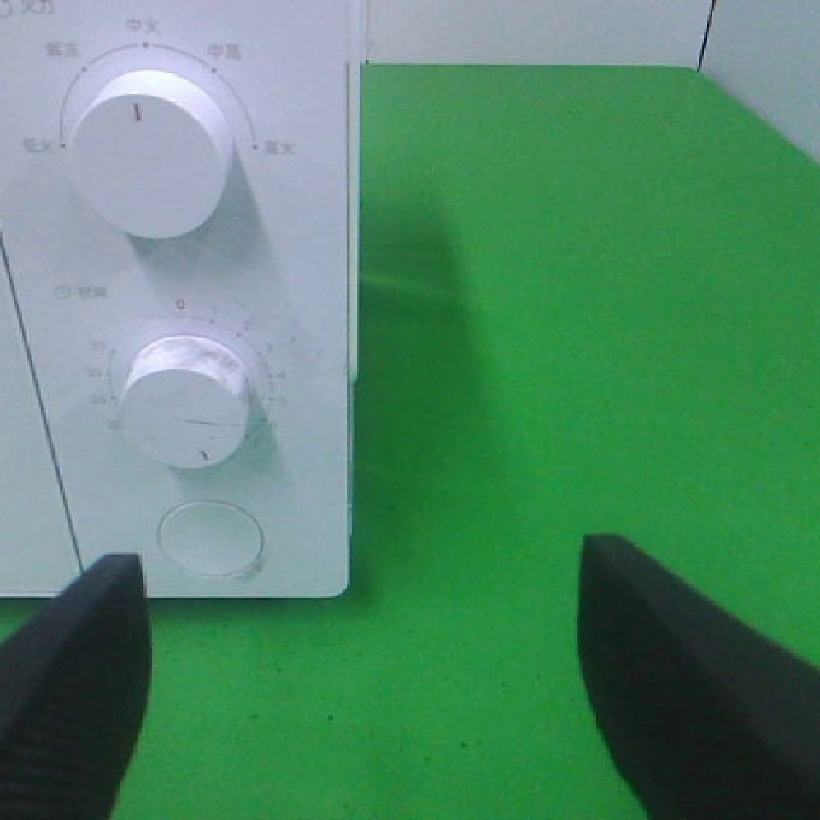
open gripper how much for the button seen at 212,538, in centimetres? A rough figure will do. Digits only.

4

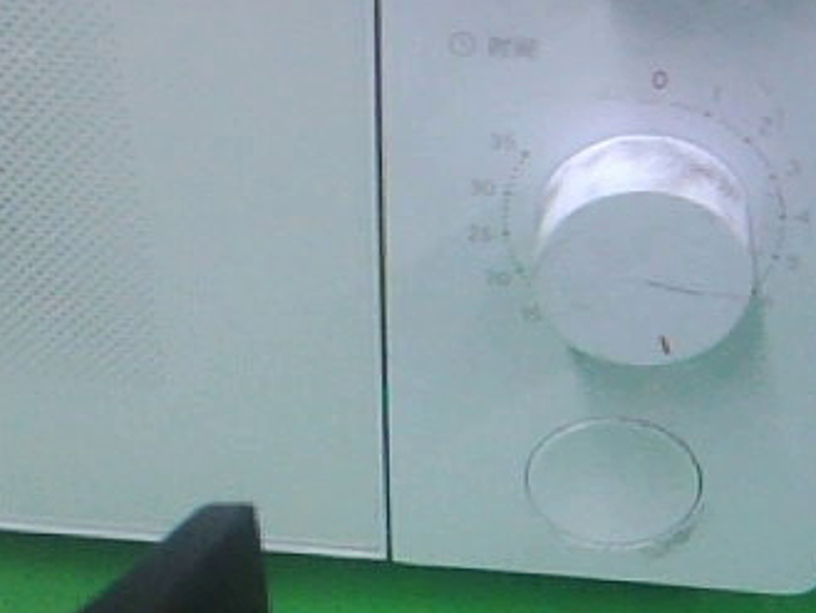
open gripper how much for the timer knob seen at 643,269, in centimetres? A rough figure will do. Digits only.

4

